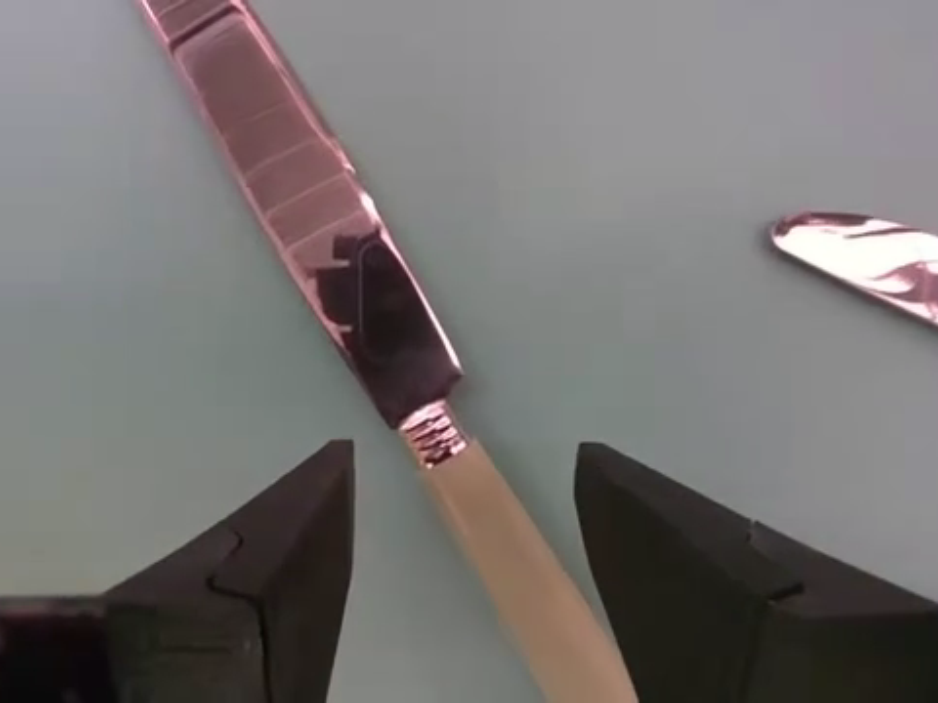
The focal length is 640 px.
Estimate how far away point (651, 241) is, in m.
0.110
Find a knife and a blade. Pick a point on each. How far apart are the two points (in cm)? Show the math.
Knife: pixel (311, 204), depth ≈ 10.8 cm
Blade: pixel (927, 274), depth ≈ 10.9 cm
Gap in the image plane ≈ 10.7 cm
Depth gap = 10.9 - 10.8 = 0.1 cm
Distance = √(gap in the image plane² + depth gap²) = √(10.7² + 0.1²) = 10.7 cm
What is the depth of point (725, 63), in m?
0.105
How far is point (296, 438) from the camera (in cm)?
11.6
